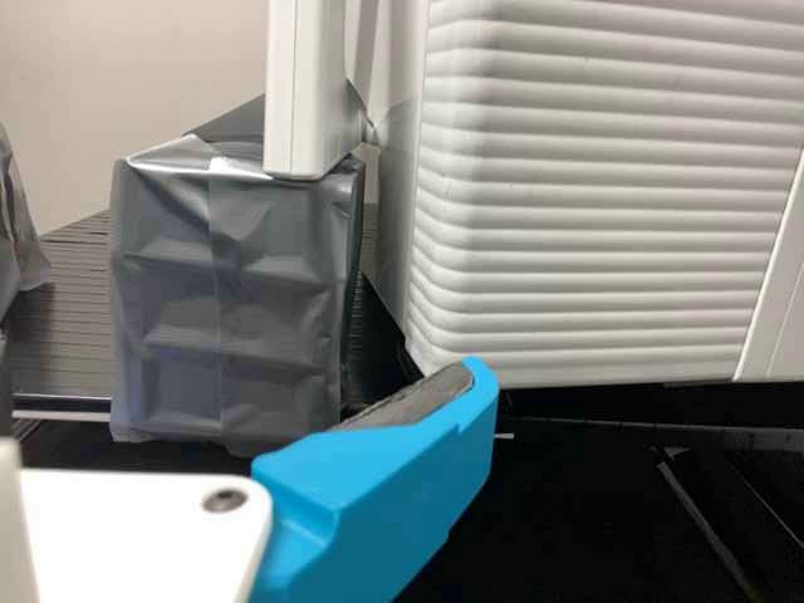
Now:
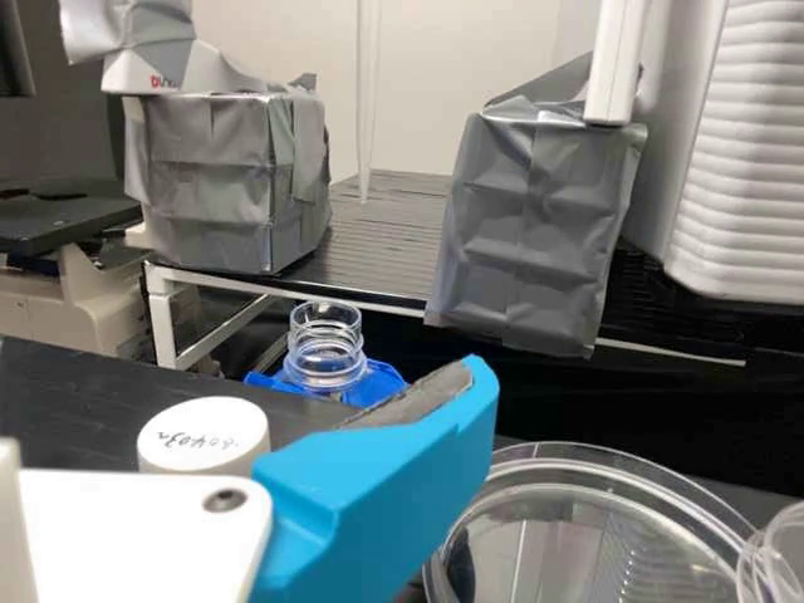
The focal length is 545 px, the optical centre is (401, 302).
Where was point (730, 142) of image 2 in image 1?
[444, 202]
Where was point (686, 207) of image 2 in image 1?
[415, 276]
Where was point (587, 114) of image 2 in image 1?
[267, 166]
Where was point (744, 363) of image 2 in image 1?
[513, 436]
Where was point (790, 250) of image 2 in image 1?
[526, 329]
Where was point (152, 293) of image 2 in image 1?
out of view
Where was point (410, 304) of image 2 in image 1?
[106, 407]
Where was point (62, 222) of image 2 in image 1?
out of view
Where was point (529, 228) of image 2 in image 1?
[227, 310]
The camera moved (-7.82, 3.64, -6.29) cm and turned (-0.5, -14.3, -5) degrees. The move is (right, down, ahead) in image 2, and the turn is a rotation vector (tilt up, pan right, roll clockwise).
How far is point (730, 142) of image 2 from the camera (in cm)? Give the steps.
Same point in image 1: (444, 202)
Lens distortion: small
Without the rotation = (444, 202) rotated by (0.5, 14.3, 5) degrees = (596, 202)
Shift in x = 596 − 730 = -134 px
Pixels from centre = 596 − 401 = 195 px
Depth = (focal length × move right − pixels from centre × move ahead) ÷ shift = (545 × (-7.82) − 195 × (-6.29)) ÷ (-134) = (-4261.9 − (-1226.55)) ÷ (-134) = -3035.35 ÷ (-134) = 22.7 cm
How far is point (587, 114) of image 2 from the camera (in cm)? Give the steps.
Same point in image 1: (267, 166)
Lens distortion: small
Without the rotation = (267, 166) rotated by (0.5, 14.3, 5) degrees = (417, 160)
Shift in x = 417 − 587 = -170 px
Pixels from centre = 417 − 401 = 16 px
Depth = (focal length × move right − pixels from centre × move ahead) ÷ shift = (545 × (-7.82) − 16 × (-6.29)) ÷ (-170) = (-4261.9 − (-100.64)) ÷ (-170) = -4161.26 ÷ (-170) = 24.5 cm
